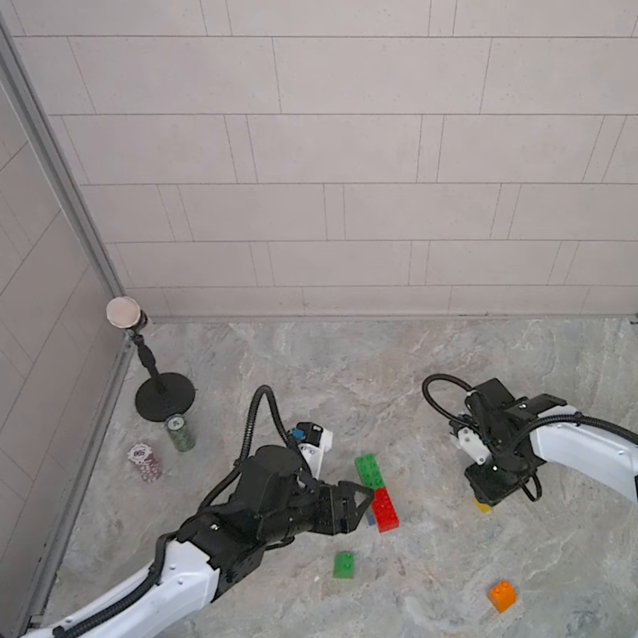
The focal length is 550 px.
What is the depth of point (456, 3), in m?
0.790
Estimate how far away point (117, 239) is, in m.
1.086
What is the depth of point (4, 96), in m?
0.844
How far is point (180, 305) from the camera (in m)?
1.221
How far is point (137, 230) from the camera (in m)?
1.067
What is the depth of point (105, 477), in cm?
95.8
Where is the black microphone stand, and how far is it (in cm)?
(164, 398), 104.8 cm
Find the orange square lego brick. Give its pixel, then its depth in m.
(504, 596), 0.823 m
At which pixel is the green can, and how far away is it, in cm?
(178, 428), 95.2 cm
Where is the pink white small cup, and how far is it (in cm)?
(149, 466), 92.0 cm
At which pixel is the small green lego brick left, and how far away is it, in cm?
(343, 566), 84.8 cm
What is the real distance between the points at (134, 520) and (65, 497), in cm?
16.8
